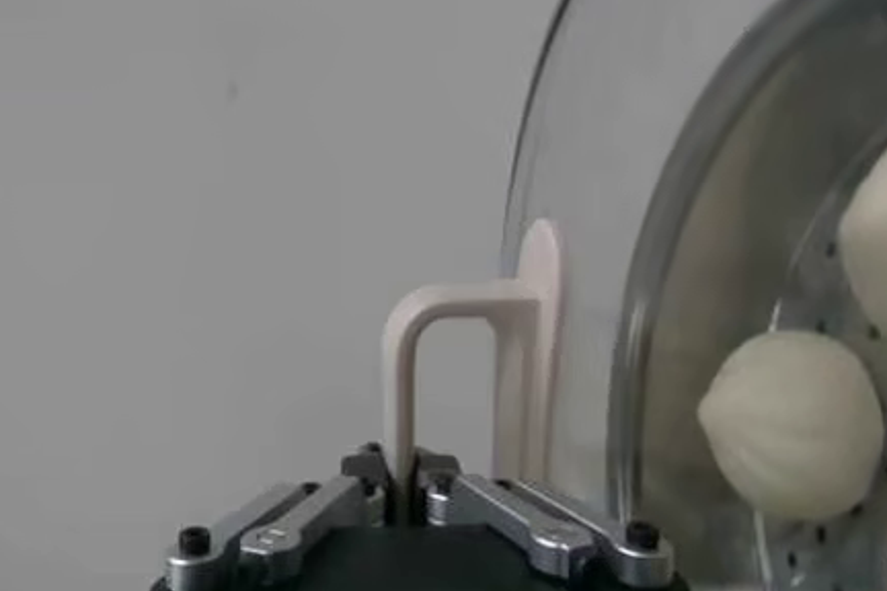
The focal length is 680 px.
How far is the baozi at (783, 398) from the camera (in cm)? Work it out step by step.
Physical span ≈ 7.7 cm
Edge pixels: (758, 335), (831, 516)
Apparent span = √((831 − 758)² + (516 − 335)²) = 195 px
Distance = focal length × physical span ÷ apparent span = 680 × 7.7 ÷ 195 = 26.9 cm
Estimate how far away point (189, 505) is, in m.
0.552
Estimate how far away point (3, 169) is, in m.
0.525
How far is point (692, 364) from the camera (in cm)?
32.8
